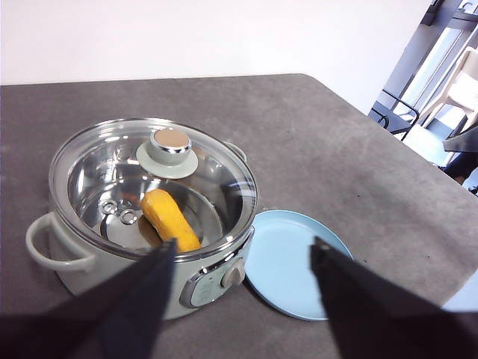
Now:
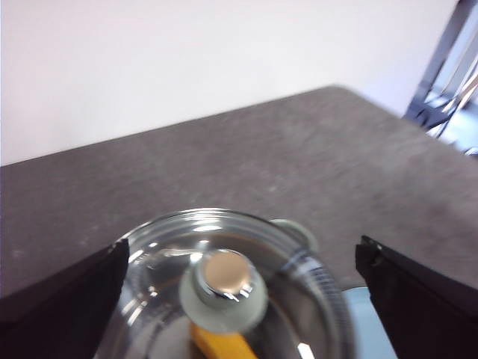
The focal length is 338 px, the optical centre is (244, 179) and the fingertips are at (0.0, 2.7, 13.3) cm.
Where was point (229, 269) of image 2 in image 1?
[173, 138]
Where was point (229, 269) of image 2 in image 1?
[173, 138]
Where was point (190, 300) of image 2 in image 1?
[143, 157]
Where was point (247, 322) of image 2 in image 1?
[180, 174]
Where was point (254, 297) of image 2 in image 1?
[187, 160]
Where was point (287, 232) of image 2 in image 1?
[227, 146]
